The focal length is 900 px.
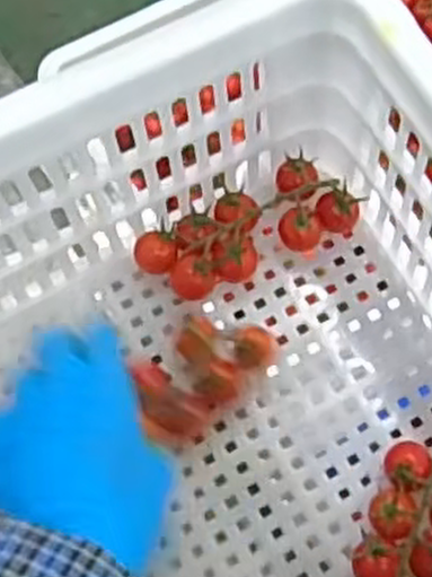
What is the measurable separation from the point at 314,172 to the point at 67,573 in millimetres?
272

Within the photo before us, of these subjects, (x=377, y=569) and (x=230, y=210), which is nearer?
(x=377, y=569)

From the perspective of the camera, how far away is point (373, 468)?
1.556ft

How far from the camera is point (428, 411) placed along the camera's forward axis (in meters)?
0.485

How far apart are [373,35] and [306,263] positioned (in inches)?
6.35

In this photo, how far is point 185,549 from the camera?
47.1 centimetres

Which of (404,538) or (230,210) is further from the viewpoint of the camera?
(230,210)

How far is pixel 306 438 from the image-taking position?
485 millimetres

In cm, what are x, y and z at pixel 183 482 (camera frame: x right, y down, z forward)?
(-1.7, 10.1, 48.2)

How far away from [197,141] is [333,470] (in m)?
0.186

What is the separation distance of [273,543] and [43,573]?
172 mm

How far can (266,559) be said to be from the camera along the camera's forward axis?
46.7cm

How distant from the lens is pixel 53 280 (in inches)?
20.33

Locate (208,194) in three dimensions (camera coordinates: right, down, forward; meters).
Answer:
(-0.004, -0.054, 0.512)

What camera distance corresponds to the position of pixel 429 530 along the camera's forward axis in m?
0.442

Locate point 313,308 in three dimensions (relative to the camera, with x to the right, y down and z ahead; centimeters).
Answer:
(5.6, 1.1, 51.3)

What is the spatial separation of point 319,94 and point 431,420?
0.185 meters

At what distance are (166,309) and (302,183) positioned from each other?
10.7 centimetres

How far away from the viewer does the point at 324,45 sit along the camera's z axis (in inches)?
17.22

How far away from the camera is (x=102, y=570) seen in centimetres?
33.5
